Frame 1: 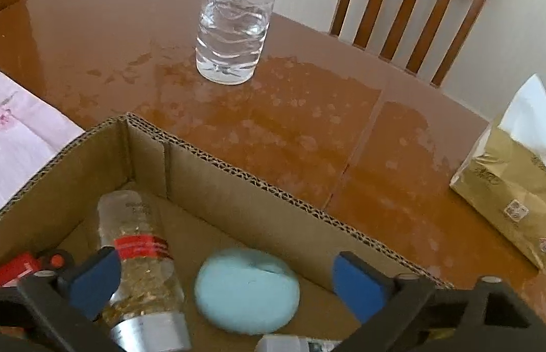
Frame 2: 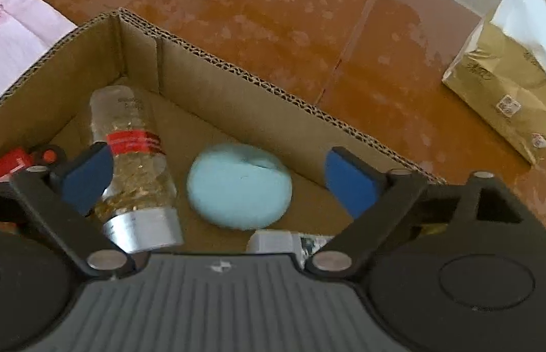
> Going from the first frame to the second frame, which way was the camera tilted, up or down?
down
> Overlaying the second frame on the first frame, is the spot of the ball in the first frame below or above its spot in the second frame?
below
